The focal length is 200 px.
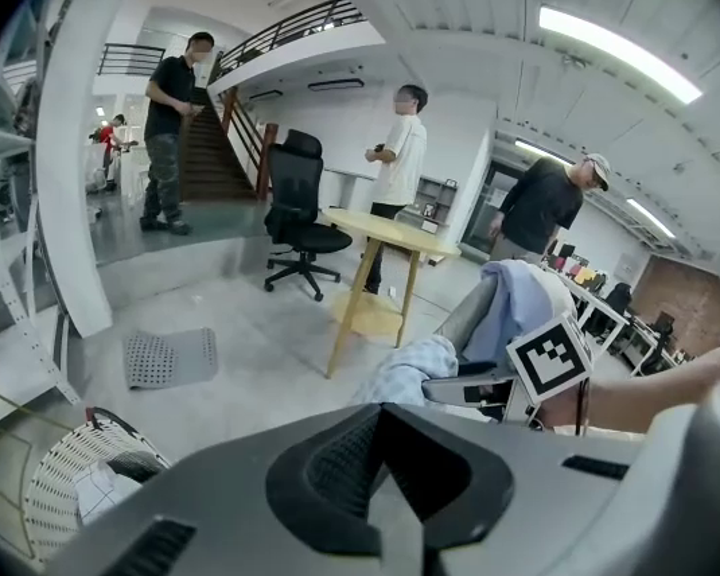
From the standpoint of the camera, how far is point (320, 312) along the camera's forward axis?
4.551ft

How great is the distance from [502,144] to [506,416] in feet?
17.66

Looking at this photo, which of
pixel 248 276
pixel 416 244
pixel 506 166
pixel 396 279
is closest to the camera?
pixel 416 244

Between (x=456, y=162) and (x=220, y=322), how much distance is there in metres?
3.48

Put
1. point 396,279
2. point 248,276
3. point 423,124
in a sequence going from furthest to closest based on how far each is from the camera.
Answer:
point 423,124
point 396,279
point 248,276

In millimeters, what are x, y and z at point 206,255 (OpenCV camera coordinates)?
(-1138, -257, 1336)

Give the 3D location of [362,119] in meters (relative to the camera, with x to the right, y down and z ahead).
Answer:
(-0.004, -3.102, 3.184)

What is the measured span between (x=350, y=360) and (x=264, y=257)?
1280 millimetres

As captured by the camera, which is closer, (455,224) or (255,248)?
(255,248)

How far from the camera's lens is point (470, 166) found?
2.57m

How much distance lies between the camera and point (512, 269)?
0.35 metres

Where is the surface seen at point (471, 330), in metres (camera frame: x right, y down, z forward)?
(0.228, 0.085, 0.374)

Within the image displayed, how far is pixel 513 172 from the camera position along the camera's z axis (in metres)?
3.96

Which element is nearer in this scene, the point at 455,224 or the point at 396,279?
the point at 396,279

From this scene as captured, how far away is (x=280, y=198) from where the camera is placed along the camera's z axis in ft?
4.55

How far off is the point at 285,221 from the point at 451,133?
2967 mm

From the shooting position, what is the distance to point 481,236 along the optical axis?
4813 millimetres

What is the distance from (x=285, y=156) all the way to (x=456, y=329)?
1583 mm

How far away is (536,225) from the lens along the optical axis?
1.05 meters

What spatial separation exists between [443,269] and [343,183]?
2.35 metres

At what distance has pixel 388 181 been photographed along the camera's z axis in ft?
4.73

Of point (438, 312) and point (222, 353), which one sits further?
point (438, 312)

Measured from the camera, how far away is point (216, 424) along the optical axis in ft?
1.97
